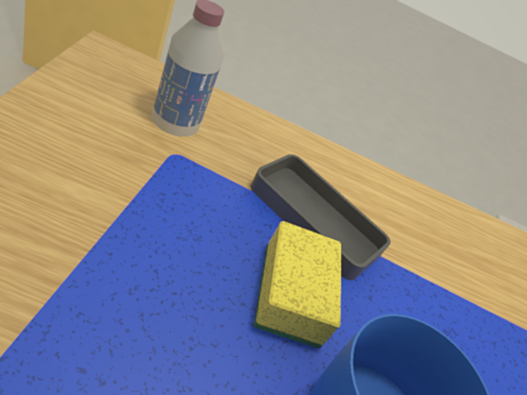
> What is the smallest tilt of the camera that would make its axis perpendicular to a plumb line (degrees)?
Approx. 40°.
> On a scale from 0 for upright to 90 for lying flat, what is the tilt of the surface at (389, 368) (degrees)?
Approx. 5°.
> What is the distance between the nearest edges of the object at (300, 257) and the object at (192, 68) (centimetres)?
Approx. 17.3 centimetres.
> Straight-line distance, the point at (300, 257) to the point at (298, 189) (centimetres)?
Approx. 14.5 centimetres.
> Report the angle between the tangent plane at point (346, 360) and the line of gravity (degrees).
Approx. 0°.
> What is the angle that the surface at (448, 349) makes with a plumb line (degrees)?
Approx. 0°.
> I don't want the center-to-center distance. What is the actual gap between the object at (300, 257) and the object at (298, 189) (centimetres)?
Approx. 0.7 centimetres.
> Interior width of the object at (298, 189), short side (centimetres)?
Approx. 6.8 centimetres.
